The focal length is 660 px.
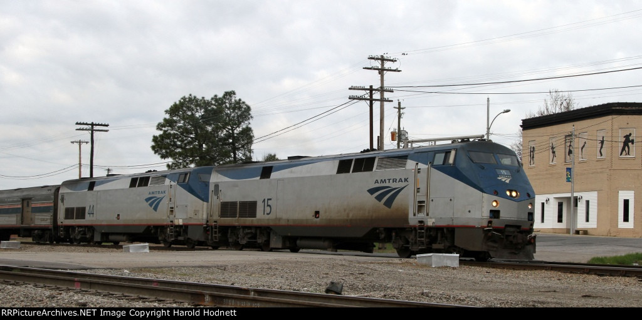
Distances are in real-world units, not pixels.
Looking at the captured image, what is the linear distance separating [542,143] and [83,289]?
154ft

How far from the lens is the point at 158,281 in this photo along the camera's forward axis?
11633mm

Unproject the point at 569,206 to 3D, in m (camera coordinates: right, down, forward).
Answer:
(18.85, 3.56, 50.25)

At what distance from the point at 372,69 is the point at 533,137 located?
58.2 feet

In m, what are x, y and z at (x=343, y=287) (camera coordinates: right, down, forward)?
(0.45, 2.52, 13.11)

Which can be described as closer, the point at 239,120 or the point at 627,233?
the point at 627,233

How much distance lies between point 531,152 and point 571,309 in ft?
157

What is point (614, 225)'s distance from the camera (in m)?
45.2

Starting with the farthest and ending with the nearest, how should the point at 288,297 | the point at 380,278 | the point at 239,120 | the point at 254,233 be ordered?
1. the point at 239,120
2. the point at 254,233
3. the point at 380,278
4. the point at 288,297

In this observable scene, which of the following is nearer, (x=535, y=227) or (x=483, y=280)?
(x=483, y=280)

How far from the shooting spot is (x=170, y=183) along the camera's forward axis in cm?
3139

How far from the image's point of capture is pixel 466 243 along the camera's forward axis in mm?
19750

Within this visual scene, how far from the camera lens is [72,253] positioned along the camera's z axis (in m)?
24.2

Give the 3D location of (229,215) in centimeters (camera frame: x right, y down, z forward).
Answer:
(-394, 236, 2841)

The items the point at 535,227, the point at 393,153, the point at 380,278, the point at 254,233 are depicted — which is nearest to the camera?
the point at 380,278

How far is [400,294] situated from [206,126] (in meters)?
51.7

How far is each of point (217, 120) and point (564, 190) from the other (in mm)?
30955

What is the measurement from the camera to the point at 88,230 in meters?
37.0

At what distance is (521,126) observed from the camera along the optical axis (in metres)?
54.9

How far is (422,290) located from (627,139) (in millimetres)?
37896

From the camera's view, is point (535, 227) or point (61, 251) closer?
point (61, 251)

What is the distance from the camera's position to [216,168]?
30.0 metres

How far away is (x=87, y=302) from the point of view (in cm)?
954
